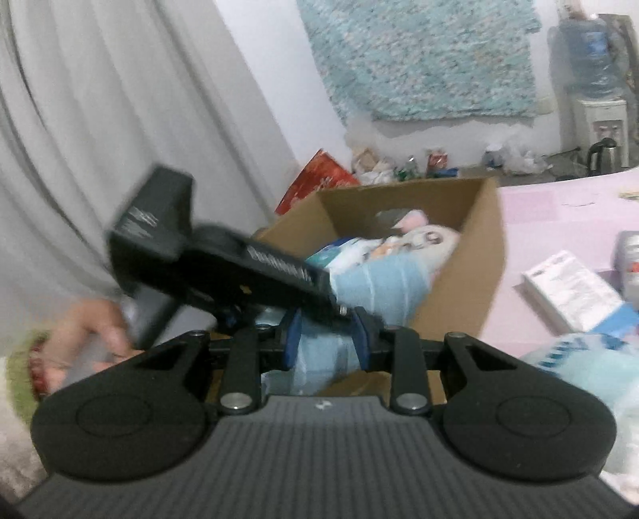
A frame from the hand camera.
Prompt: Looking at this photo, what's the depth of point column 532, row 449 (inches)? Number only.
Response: 1.5

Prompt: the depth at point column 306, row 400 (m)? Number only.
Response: 0.062

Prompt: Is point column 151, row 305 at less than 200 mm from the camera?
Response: Yes.

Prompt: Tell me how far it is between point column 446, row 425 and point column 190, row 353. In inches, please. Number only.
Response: 2.7

